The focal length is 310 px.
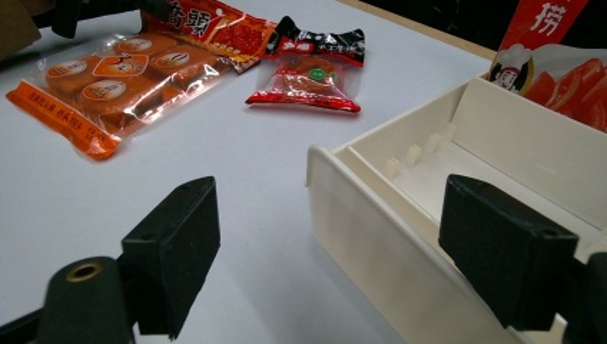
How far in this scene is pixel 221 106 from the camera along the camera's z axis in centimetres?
31.2

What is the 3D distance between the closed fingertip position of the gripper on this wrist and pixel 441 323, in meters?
0.07

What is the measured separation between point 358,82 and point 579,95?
191 millimetres

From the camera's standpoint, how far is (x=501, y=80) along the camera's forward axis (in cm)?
23.8

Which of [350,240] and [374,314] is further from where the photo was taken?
[374,314]

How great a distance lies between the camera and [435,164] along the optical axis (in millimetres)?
252

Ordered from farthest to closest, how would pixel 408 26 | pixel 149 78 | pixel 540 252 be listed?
1. pixel 408 26
2. pixel 149 78
3. pixel 540 252

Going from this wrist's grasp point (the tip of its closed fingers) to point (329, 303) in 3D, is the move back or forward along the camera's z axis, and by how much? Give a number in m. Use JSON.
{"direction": "forward", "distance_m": 0.065}

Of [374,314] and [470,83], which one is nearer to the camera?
[374,314]

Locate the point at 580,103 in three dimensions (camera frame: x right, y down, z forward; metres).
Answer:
(0.171, -0.042, 0.191)

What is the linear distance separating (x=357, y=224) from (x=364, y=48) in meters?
0.30

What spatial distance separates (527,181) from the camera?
0.23 m

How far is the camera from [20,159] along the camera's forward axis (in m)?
0.26

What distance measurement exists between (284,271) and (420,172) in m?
0.13

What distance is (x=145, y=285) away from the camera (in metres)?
0.06

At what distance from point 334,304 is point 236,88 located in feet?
0.81

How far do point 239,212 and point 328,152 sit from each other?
116 millimetres

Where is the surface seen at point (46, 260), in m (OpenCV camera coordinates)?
(-0.164, 0.056, 0.197)

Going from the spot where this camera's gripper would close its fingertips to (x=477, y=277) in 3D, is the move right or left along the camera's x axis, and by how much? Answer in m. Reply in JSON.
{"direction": "right", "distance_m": 0.037}

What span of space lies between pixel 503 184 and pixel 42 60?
1.667ft

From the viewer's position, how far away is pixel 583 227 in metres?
0.20

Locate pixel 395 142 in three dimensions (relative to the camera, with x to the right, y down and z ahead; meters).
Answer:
(0.066, -0.021, 0.222)

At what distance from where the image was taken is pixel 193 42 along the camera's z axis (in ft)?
1.26

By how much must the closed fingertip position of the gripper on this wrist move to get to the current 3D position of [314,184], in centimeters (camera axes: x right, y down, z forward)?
(-0.3, -0.1, 4.0)

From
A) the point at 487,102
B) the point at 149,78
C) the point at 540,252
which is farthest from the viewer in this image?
the point at 149,78

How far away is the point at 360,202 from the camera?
12.3 cm

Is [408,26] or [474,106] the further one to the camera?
[408,26]
